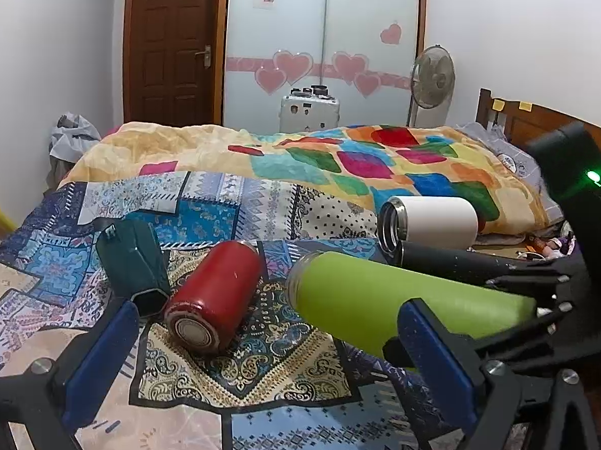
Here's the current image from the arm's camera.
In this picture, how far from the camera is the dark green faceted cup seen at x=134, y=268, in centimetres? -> ~27 cm.
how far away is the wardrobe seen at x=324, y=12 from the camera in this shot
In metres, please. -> ~1.86 m.
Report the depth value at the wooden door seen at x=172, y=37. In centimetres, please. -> ~232 cm.
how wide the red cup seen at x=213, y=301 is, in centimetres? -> ~6 cm.
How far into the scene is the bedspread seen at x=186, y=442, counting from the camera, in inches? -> ~6 in.
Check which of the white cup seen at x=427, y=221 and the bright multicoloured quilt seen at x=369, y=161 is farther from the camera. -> The bright multicoloured quilt.
